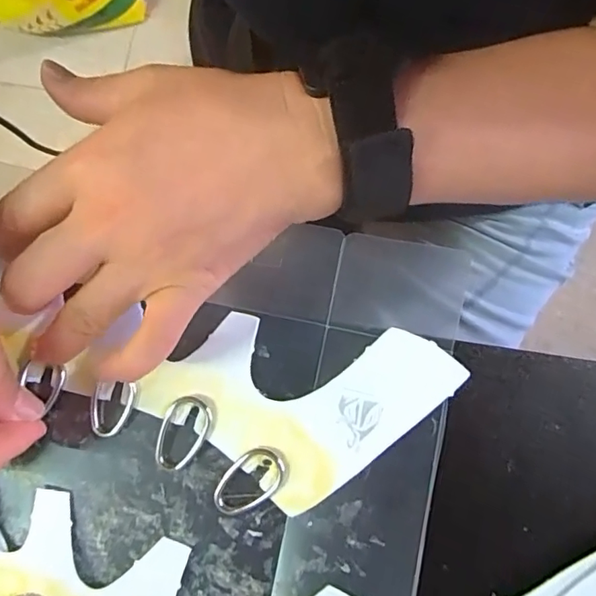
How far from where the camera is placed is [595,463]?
22.0 cm

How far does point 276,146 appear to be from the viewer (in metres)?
0.17

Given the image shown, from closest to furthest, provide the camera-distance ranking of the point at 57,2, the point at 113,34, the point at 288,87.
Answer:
the point at 288,87
the point at 57,2
the point at 113,34

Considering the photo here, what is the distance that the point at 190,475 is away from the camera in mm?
222

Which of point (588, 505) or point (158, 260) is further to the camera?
point (588, 505)

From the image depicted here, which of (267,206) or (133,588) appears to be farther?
(133,588)

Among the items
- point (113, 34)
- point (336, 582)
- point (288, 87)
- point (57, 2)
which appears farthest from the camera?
point (113, 34)

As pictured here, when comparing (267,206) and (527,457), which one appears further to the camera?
(527,457)

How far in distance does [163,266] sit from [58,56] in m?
1.17

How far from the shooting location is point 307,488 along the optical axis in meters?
0.21

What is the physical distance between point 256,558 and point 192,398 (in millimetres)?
72

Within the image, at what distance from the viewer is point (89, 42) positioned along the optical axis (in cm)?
110.0

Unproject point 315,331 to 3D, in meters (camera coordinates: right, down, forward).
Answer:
(0.008, 0.015, 0.232)

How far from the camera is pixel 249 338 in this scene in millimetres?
230

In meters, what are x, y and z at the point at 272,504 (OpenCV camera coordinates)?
(-0.011, 0.088, 0.220)

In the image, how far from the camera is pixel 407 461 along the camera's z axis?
21.4cm

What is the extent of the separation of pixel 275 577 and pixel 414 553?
58 mm

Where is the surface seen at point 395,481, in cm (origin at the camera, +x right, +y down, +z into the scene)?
(4.0, 7.6, 21.3)

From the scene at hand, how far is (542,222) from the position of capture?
1.179 feet

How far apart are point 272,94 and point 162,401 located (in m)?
0.13

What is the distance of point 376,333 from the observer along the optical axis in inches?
8.91

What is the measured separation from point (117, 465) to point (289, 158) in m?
0.15

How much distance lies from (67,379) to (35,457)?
3.5 cm
